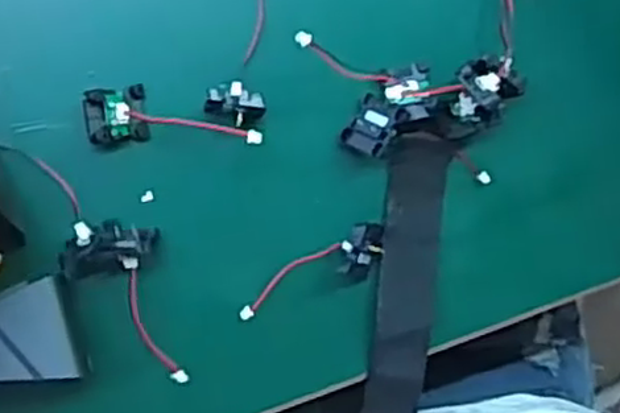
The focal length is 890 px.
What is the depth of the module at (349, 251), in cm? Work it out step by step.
Opposite edges: (238, 317), (382, 240)
Actual size ≈ 6.6 cm
Apparent size = √((382 - 238)² + (317 - 240)²) = 163 px
Distance from the camera = focal length × actual size / apparent size = 890 × 6.6 / 163 = 36.0 cm
